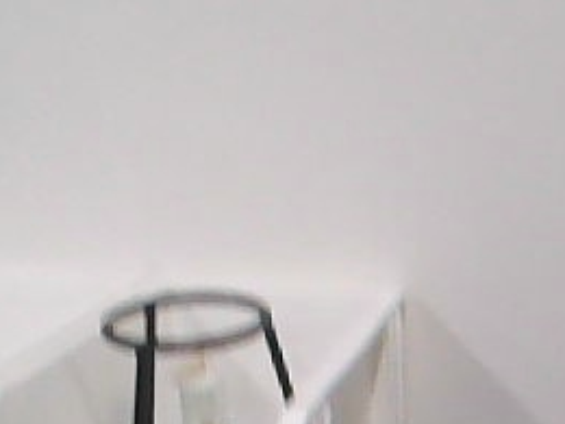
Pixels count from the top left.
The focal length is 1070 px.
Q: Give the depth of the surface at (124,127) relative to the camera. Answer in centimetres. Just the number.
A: 64.6
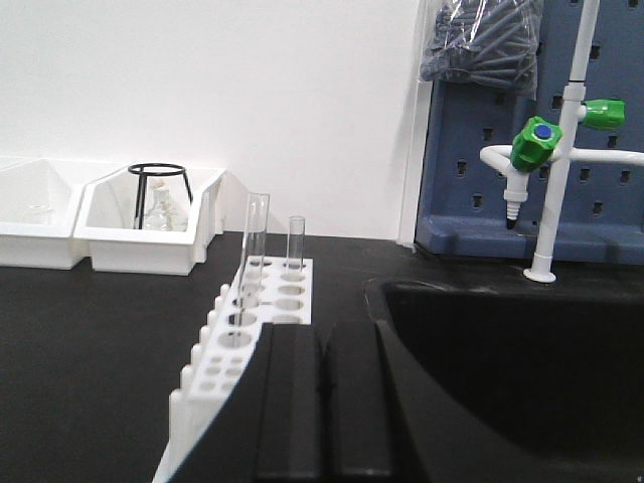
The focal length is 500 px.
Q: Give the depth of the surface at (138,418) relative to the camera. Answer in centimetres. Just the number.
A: 40.1
